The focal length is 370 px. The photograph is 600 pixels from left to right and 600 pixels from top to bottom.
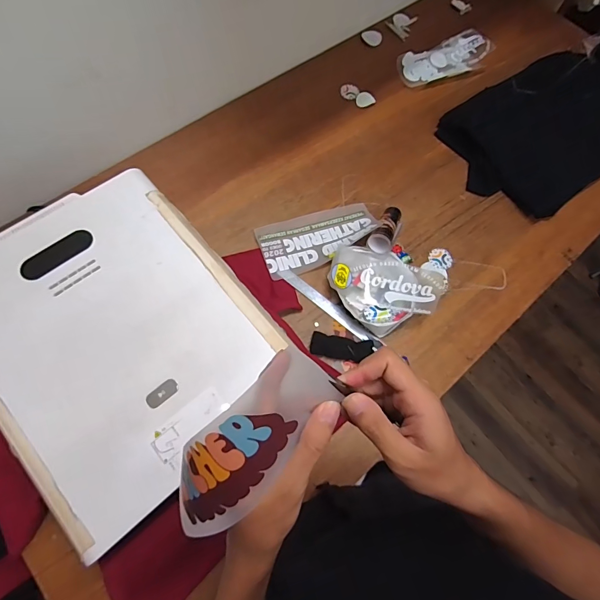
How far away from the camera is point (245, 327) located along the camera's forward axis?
61.1 centimetres

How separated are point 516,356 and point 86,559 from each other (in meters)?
1.694

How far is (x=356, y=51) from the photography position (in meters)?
1.130

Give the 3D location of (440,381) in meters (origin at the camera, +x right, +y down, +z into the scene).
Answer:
(0.293, 0.169, 0.776)

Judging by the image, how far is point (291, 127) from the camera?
1012 mm

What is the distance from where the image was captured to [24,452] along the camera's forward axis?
52.4 centimetres

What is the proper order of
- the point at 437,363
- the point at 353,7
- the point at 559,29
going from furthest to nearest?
1. the point at 559,29
2. the point at 353,7
3. the point at 437,363

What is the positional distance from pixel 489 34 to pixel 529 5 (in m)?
0.204

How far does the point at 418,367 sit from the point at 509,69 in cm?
97.3

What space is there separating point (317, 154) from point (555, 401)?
146.5 cm

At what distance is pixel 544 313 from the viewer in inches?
67.33

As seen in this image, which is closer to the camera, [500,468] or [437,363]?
[437,363]

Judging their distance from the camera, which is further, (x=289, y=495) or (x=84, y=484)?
(x=84, y=484)

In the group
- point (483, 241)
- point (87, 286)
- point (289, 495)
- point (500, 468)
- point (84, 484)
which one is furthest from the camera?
point (500, 468)

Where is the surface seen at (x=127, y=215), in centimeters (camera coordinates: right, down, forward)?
(-30.5, -14.9, 65.9)

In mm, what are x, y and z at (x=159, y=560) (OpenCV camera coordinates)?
(-218, 403, 578)

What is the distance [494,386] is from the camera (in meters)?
1.584

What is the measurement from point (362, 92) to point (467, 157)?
34.3 centimetres

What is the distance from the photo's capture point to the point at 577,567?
0.318 m

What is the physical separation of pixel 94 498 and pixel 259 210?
64.1cm

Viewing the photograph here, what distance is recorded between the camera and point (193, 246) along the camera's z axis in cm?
65.5

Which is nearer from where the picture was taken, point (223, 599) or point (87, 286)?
point (223, 599)

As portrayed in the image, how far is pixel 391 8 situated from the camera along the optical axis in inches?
47.21
